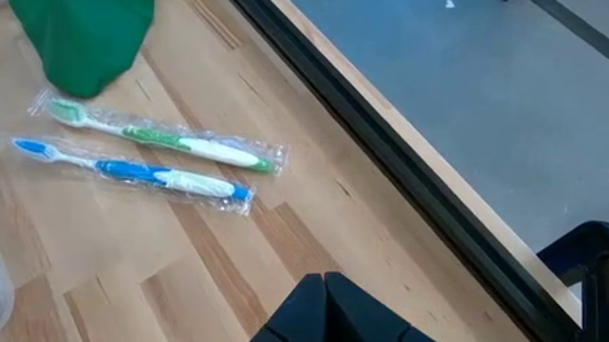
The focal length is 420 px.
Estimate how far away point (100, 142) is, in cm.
33.0
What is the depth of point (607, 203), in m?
1.222
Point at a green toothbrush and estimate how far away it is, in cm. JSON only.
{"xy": [66, 110], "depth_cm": 33.7}
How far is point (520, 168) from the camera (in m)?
1.282
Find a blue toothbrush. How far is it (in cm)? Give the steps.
Position in the image: (118, 169)
Edge pixels: (14, 146), (251, 197)
Apparent size = sqrt((251 - 14)^2 + (197 - 146)^2) = 242 px
Real size ≈ 18.6 cm
Distance = focal length * real size / apparent size = 420 * 18.6 / 242 = 32.3 cm
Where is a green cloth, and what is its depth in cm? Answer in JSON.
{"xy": [84, 16], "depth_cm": 33.7}
